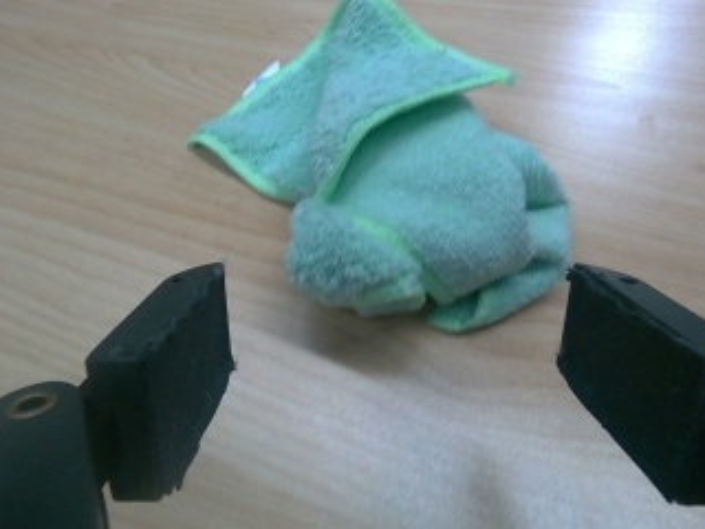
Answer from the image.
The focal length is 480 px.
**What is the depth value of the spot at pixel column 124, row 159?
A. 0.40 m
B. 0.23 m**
B.

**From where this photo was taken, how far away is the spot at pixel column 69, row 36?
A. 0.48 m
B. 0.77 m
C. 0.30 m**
C.

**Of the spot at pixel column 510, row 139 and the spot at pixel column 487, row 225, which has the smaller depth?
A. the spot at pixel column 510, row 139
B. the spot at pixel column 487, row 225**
B.

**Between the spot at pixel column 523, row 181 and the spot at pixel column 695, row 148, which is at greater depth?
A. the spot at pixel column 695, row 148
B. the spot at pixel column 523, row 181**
A.

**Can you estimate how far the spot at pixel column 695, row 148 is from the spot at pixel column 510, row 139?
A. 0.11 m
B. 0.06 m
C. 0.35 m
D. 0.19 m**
A.

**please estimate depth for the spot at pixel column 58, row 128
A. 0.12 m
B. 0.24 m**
B.

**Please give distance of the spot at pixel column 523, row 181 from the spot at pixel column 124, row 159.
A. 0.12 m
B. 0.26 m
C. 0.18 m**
C.

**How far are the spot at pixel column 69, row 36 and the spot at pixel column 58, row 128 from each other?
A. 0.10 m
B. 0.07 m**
A.

